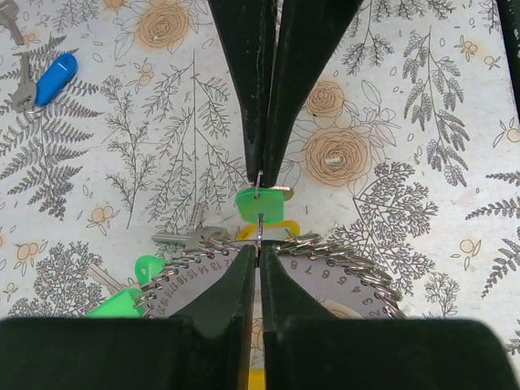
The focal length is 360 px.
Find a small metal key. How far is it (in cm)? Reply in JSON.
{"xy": [4, 14], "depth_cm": 30.5}
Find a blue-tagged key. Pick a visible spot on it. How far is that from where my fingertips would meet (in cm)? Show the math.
Where the fingertips would meet: pixel (255, 252), depth ~ 14.9 cm
Blue-tagged key: pixel (60, 71), depth ~ 27.2 cm
Forward = object depth - fingertip depth = 27.2 - 14.9 = 12.3 cm
Right of the fingertips ~ -15.5 cm
Down from the fingertips ~ -12.4 cm
Straight-line distance = sqrt(forward**2 + right**2 + down**2) = sqrt(12.3**2 + (-15.5)**2 + (-12.4)**2) = 23.4 cm
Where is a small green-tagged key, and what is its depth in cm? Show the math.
Pixel: (269, 203)
Opposite edges: (237, 206), (284, 206)
Span in the image = 284 - 237 = 47 px
Actual span ~ 2.0 cm
Depth = focal length * actual span / span in the image = 360 * 2.0 / 47 = 15.3 cm
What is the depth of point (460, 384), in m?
0.03
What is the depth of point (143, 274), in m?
0.22
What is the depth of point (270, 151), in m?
0.13
